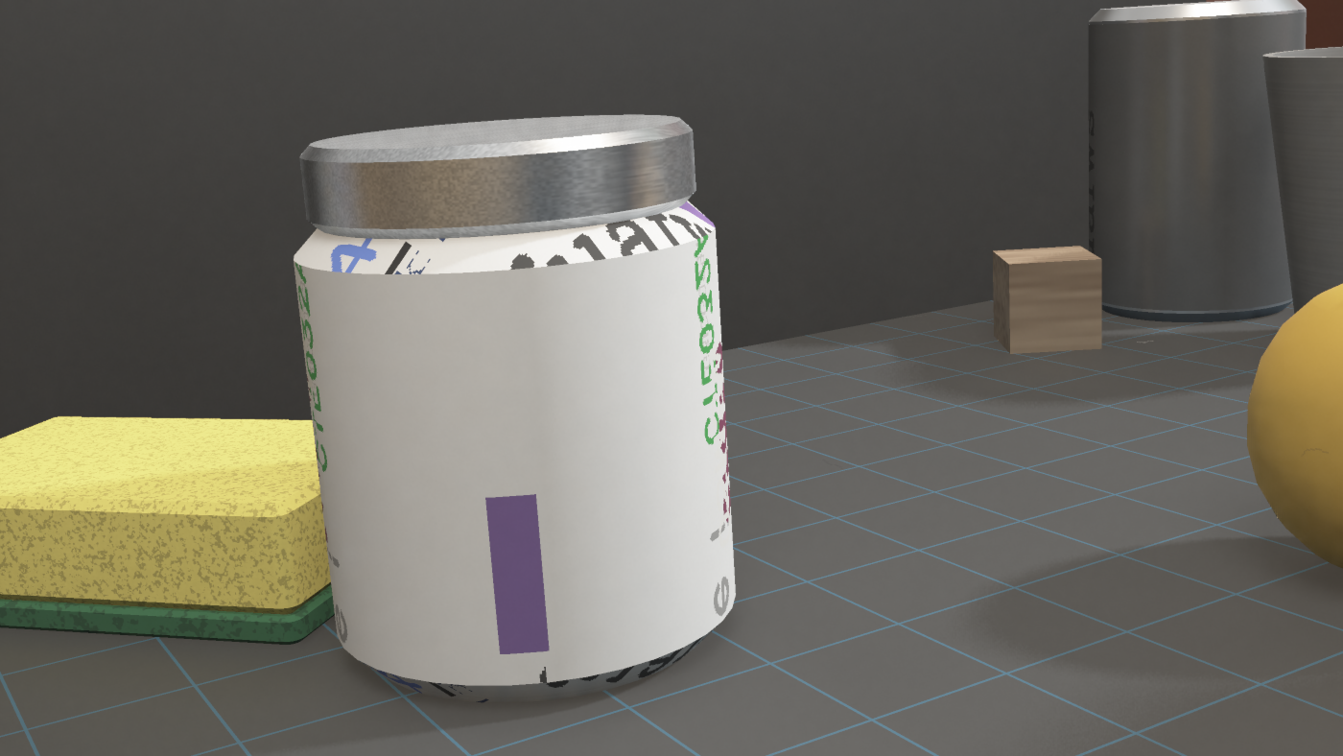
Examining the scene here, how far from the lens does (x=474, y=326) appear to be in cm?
25.4

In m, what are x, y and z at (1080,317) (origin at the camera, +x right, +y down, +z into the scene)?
(0.136, -0.020, 0.519)

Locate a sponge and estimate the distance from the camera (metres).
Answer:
[164, 529], 0.309 metres

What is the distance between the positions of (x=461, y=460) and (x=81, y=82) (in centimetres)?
54.0

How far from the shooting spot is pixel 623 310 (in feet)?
0.85

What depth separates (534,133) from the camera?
270mm

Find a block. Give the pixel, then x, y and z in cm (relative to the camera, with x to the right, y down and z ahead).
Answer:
[1047,299], at (12.5, -2.6, 51.8)

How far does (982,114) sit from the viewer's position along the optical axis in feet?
3.29

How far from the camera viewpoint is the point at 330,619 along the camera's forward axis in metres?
0.32

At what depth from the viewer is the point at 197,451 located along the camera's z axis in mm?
347

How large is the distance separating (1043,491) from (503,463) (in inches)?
6.49

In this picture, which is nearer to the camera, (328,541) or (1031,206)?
(328,541)

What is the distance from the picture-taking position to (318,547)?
314 mm

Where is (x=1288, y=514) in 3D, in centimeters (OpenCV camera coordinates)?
(11.8, 2.6, 29.8)

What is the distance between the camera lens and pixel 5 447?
0.36 metres

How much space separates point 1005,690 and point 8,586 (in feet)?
0.67

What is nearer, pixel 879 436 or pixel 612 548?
pixel 612 548

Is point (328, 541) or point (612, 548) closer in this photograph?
point (612, 548)

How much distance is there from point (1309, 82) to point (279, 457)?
0.32 m
